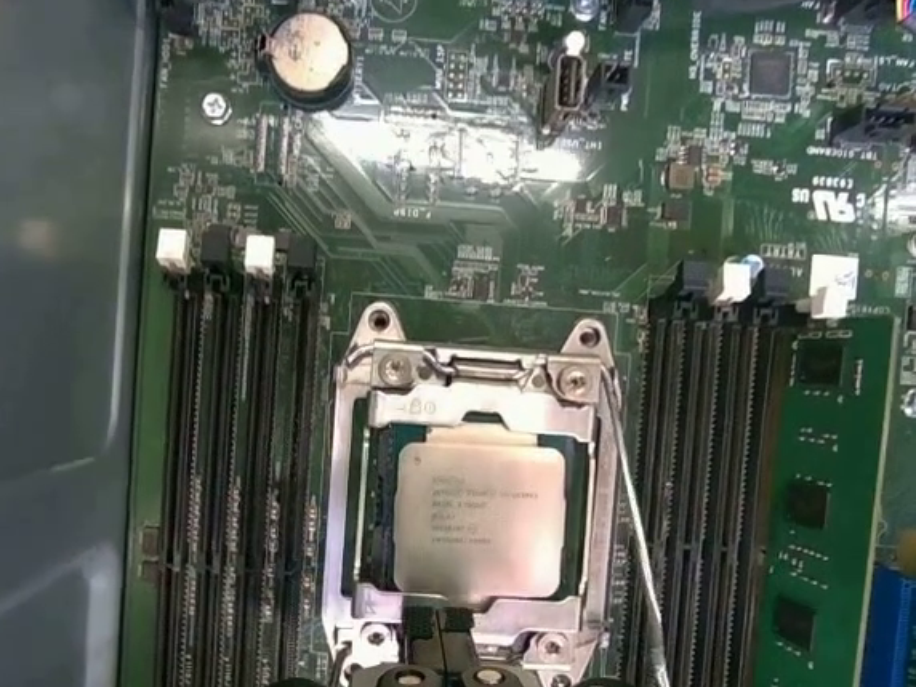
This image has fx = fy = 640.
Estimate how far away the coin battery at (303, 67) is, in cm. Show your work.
Actual size ~ 2.2 cm
Edge pixels: (277, 87), (348, 35)
Size in the image = sqrt((348 - 277)**2 + (87 - 35)**2) = 88 px
Distance = focal length * actual size / size in the image = 640 * 2.2 / 88 = 16.0 cm
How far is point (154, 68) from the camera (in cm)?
16.4
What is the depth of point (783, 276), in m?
0.15
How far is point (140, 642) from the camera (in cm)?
16.7
